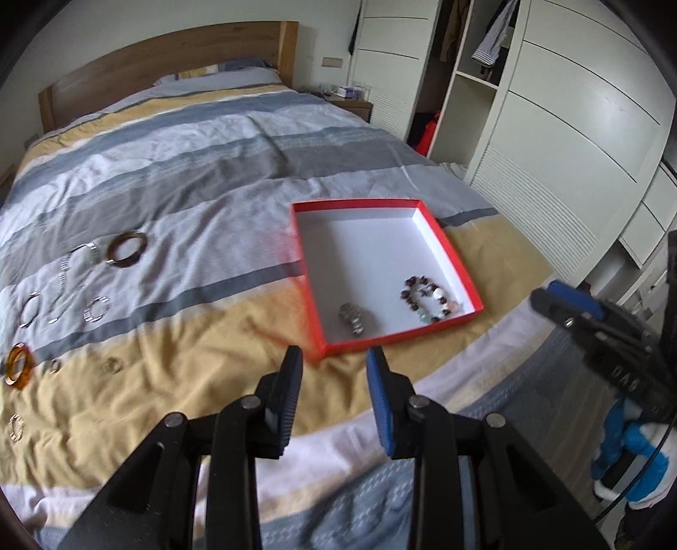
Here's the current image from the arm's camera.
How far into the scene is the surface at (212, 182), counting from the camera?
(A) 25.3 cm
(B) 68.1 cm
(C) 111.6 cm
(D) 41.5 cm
D
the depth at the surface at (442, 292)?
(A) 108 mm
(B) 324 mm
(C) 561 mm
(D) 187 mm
B
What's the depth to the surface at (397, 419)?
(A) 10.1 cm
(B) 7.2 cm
B
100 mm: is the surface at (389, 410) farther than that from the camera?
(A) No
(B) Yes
A
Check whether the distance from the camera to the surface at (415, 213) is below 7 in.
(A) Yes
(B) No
B
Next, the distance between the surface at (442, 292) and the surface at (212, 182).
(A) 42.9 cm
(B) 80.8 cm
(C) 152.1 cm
A
